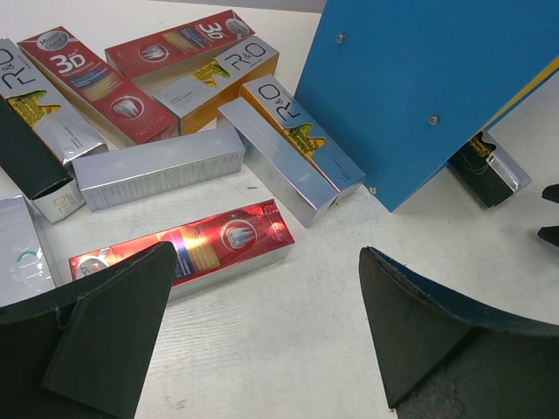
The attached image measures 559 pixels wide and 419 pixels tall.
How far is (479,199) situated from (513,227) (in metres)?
0.06

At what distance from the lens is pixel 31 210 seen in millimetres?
309

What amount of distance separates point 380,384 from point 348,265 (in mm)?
122

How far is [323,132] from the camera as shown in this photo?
1.372 feet

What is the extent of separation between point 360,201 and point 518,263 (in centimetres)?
22.3

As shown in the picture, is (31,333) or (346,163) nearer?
(31,333)

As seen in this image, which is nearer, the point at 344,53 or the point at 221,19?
the point at 344,53

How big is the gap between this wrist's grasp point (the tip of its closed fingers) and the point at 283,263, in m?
0.22

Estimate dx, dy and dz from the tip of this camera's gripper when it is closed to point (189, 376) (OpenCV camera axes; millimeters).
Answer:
(-73, 126, 149)

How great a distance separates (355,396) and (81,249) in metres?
0.30

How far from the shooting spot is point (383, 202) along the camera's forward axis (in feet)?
1.42

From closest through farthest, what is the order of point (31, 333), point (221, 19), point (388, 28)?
point (31, 333) < point (388, 28) < point (221, 19)

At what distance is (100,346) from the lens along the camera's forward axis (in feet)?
0.29

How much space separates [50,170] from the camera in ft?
1.01

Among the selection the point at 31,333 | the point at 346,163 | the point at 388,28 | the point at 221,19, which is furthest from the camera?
the point at 221,19

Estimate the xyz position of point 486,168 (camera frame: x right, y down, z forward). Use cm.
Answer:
(27.2, -5.9, 44.4)

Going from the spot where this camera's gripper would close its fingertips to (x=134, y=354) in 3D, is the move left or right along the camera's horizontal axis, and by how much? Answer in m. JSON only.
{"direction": "left", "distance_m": 0.042}

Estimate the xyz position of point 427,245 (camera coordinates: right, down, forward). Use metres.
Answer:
(0.184, 0.040, 0.421)

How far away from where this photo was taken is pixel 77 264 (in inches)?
11.19

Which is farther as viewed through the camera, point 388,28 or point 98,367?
point 388,28

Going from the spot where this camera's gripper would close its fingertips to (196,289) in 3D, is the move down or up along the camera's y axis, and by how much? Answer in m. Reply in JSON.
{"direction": "down", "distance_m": 0.055}

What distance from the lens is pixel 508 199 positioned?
491 mm

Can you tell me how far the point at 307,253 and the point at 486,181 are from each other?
0.27 metres

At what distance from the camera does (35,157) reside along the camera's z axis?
314 millimetres

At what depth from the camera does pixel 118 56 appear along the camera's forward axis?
0.40 metres

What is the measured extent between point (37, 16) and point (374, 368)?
0.60m

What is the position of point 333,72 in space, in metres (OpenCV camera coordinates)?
(0.063, -0.160, 0.386)
